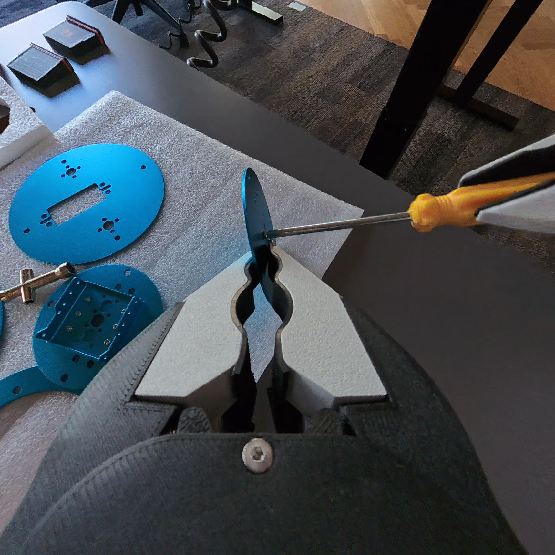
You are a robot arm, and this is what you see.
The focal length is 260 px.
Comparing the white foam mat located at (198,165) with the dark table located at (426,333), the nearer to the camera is the dark table.
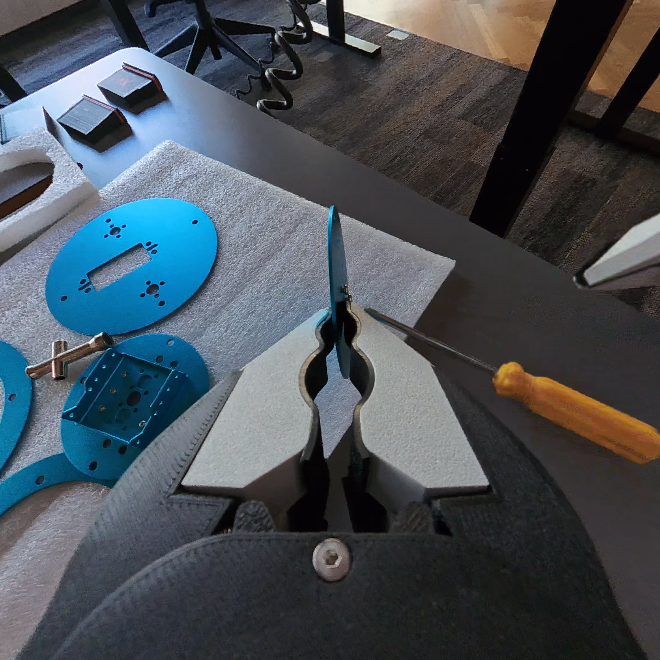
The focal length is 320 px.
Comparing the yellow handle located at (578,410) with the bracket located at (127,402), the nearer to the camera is the yellow handle.
